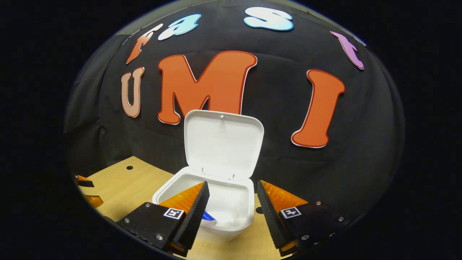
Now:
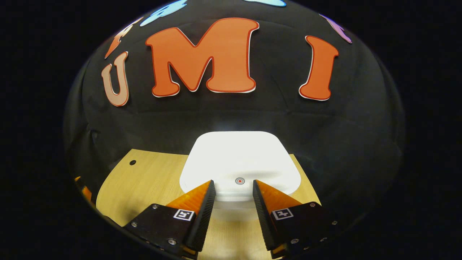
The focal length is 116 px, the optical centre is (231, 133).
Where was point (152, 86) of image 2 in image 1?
[158, 111]
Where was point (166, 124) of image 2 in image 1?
[166, 146]
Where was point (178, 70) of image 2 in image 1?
[180, 103]
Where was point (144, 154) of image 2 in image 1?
[142, 164]
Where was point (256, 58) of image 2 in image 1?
[250, 100]
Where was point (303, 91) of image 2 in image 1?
[295, 138]
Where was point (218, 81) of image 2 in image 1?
hidden
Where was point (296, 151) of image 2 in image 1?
hidden
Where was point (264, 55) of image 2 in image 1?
[259, 97]
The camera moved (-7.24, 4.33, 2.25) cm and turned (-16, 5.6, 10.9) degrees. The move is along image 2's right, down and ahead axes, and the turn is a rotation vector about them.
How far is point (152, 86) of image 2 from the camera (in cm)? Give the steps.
Match in image 1: (158, 111)
Lens distortion: too large to triangulate
Depth by eye ≈ 30.0 cm
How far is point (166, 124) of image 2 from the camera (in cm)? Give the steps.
Match in image 1: (166, 146)
Lens distortion: too large to triangulate
Depth by eye ≈ 43.1 cm
